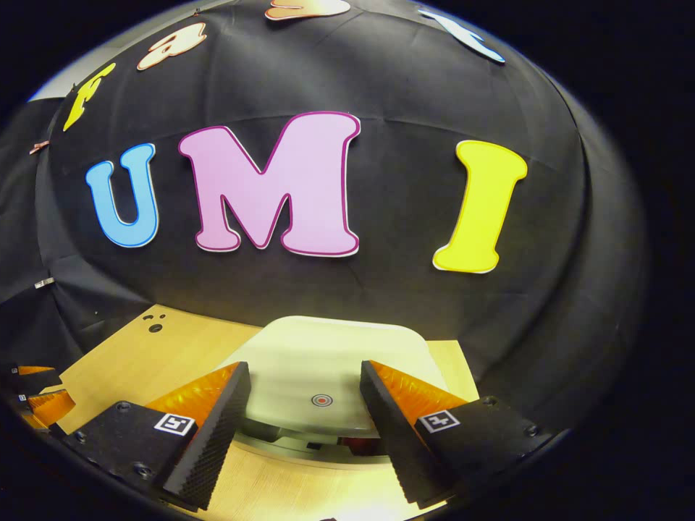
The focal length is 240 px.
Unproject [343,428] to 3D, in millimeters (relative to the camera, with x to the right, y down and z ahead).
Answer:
(4, 116, 107)

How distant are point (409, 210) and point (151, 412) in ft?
1.37

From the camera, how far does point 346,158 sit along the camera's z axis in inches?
13.42

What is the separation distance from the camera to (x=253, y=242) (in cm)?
42.4

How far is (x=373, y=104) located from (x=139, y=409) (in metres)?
0.45

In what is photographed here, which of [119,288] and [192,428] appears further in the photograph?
[119,288]

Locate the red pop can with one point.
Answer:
[356,444]

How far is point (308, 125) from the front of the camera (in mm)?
311

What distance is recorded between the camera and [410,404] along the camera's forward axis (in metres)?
0.09

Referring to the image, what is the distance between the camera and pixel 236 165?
0.34 meters

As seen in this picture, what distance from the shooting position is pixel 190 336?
553 millimetres

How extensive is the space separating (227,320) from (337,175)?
0.59 metres

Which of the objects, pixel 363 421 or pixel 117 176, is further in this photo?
pixel 117 176

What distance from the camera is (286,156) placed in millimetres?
338

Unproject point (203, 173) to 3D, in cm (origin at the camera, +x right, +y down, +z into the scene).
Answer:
(-26.1, -19.3, 34.8)

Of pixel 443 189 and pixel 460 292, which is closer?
pixel 443 189

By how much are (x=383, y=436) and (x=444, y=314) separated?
1.598ft

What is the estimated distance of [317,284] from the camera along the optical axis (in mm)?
485
